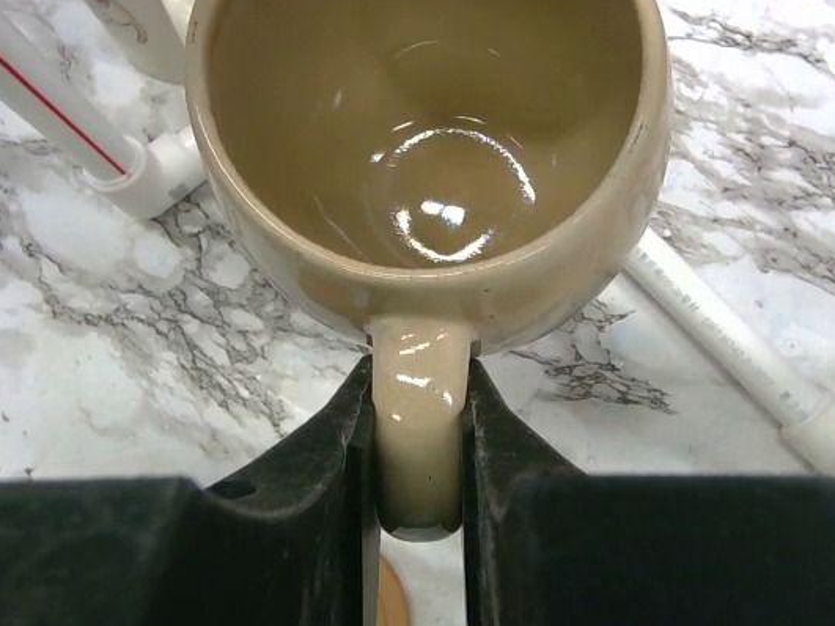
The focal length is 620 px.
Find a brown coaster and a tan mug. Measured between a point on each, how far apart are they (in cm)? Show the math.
Brown coaster: pixel (392, 606), depth: about 29.6 cm
Tan mug: pixel (430, 90), depth: about 17.2 cm
Offset in the image plane: about 20.9 cm
Depth offset = 29.6 - 17.2 = 12.4 cm
Distance = sqrt(offset in the image plane^2 + depth offset^2) = sqrt(20.9^2 + 12.4^2) = 24.3 cm
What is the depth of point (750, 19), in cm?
40.5
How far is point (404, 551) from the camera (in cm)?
30.8
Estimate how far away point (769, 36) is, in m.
0.401
